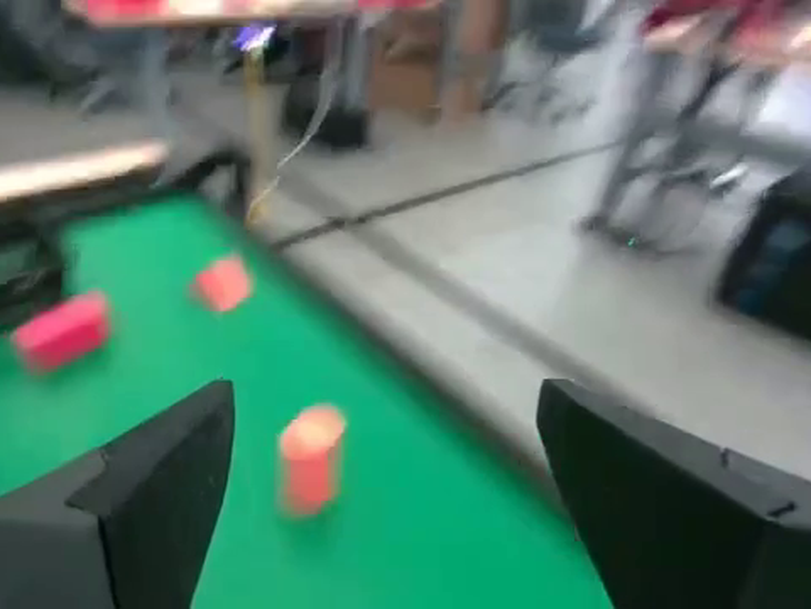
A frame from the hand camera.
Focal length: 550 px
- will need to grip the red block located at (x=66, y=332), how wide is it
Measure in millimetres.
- 41 millimetres
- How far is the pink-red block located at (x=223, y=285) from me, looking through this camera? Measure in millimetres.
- 508 millimetres
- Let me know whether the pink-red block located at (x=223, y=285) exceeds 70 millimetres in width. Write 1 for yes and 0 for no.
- 0
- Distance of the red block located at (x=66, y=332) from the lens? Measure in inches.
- 16.8 inches
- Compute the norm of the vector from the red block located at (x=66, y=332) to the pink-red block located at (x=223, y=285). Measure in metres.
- 0.140 metres
